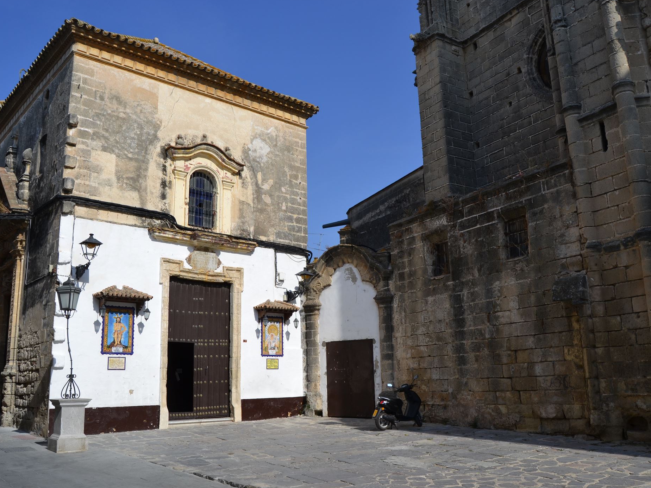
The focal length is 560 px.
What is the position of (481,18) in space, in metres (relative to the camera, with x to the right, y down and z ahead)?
(4.11, -5.95, 14.91)

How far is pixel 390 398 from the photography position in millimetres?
10790

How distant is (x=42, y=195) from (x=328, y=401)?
816 centimetres

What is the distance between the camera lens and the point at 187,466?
7.17 meters

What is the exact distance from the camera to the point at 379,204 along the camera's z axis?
21.8 metres

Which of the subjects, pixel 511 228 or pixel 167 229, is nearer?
pixel 511 228

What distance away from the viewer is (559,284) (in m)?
8.98

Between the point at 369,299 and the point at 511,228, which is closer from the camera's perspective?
the point at 511,228

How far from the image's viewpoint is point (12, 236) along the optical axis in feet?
44.2

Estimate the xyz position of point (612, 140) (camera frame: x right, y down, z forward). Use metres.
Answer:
(4.43, -1.60, 8.75)

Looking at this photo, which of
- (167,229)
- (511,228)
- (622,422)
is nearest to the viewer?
(622,422)

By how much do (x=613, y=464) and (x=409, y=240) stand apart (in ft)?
21.6

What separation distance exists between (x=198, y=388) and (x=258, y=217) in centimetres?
450

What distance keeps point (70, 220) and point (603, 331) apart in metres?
9.93

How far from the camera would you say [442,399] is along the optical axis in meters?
11.2

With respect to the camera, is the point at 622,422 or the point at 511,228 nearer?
the point at 622,422

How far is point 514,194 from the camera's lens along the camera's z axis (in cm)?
1018

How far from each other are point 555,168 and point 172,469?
24.6 ft

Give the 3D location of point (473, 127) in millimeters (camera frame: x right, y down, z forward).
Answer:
(3867, -3057, 14798)

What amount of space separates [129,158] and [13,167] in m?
4.33

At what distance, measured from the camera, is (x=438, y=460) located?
7.13 m

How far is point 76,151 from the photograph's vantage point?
38.8 feet

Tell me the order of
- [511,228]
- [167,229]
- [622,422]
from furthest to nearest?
[167,229] → [511,228] → [622,422]
